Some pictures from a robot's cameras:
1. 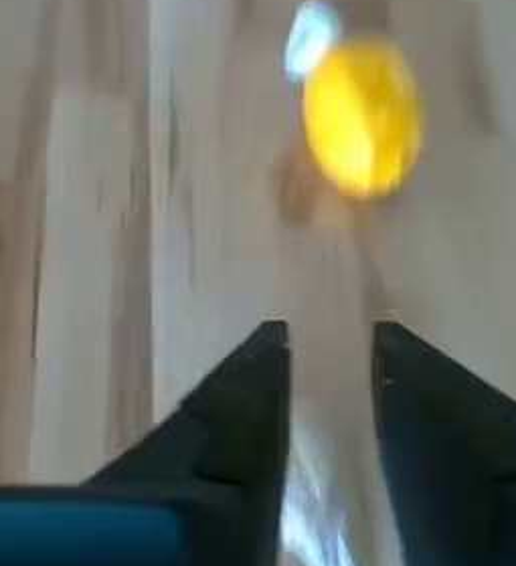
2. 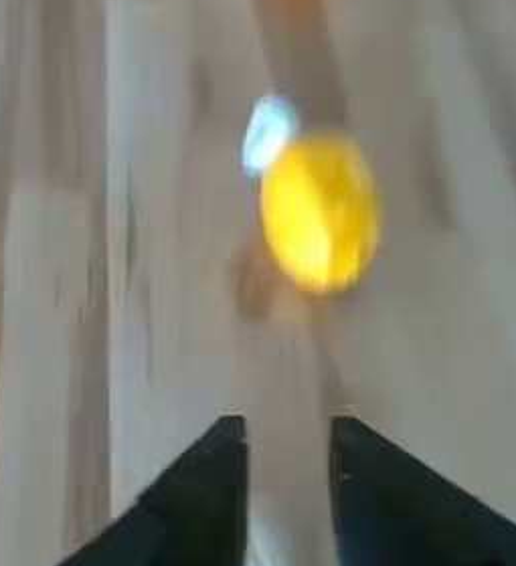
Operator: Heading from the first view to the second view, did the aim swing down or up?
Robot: up
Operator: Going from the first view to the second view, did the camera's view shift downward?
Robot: no
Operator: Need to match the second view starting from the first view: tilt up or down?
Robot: up
